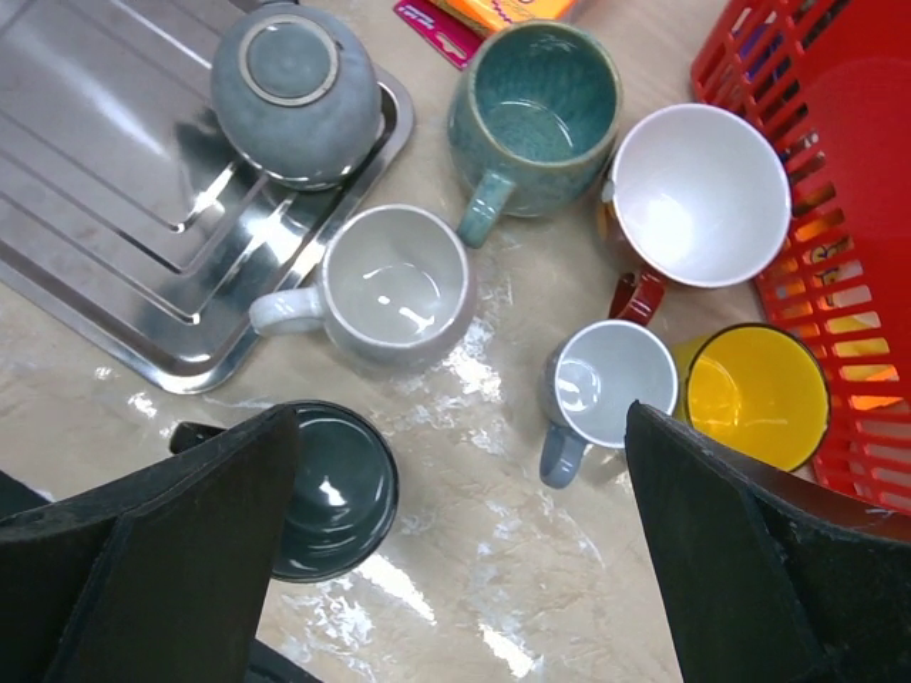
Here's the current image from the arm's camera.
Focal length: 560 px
If a perception system reported the white mug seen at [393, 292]'s side relative to the gripper in the camera view without error, which side would it report, left or right?
Answer: left
In image pixels, stepping by dx = x of the white mug minus x of the handle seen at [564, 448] moves you which way, right or left?
Answer: left
From the camera's view, which side of the gripper, left or right, is the same side the handle is on?
Answer: right
